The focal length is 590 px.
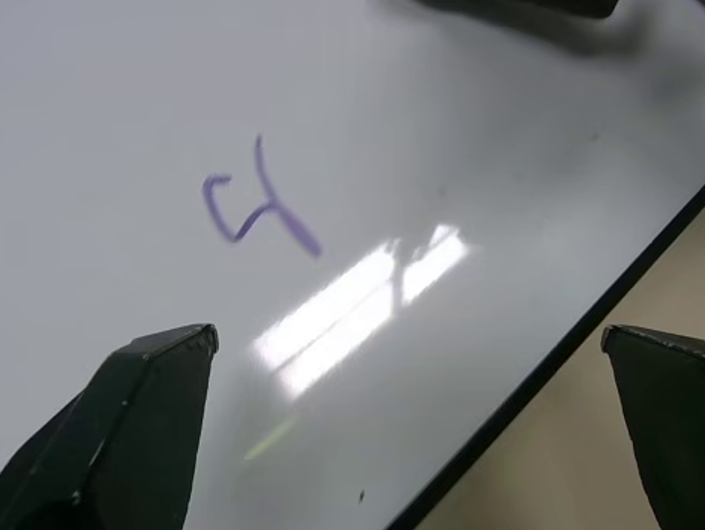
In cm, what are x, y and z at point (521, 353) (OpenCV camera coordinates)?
(4.6, 2.4, 15.9)

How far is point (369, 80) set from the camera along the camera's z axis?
0.627 feet

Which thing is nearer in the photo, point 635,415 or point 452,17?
point 635,415

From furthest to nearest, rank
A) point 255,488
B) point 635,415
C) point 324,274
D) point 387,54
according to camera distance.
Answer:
point 387,54
point 324,274
point 255,488
point 635,415

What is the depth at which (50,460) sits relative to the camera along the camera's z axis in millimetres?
61

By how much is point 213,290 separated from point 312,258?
2.7 centimetres

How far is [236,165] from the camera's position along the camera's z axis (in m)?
0.17

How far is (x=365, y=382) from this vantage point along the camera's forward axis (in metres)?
0.15

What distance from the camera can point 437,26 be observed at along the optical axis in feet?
0.68

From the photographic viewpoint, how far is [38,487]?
2.29 inches

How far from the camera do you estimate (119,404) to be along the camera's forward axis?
0.07 metres

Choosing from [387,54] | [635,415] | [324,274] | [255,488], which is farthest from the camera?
[387,54]

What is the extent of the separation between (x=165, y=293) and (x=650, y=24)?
0.693ft

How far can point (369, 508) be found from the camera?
13.1cm

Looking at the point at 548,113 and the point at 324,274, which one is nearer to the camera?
the point at 324,274

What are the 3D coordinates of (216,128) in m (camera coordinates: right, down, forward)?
(-0.038, -0.039, 0.171)

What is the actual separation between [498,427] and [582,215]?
3.10 inches

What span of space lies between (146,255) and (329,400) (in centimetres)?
5.8

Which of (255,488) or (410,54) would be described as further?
(410,54)

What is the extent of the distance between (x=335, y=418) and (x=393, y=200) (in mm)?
66

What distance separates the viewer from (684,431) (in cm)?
7.8

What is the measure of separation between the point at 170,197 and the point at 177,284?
2.5 cm

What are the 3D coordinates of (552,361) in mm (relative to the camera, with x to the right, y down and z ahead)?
(55, 26, 160)
